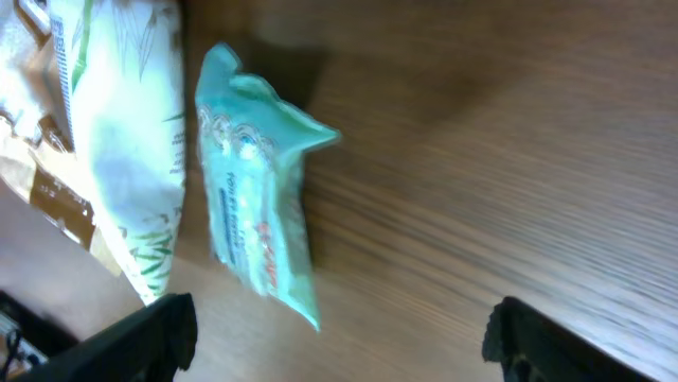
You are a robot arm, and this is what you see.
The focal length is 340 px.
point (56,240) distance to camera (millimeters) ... 347
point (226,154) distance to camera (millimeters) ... 144
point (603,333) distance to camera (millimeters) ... 139
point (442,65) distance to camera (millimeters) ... 129
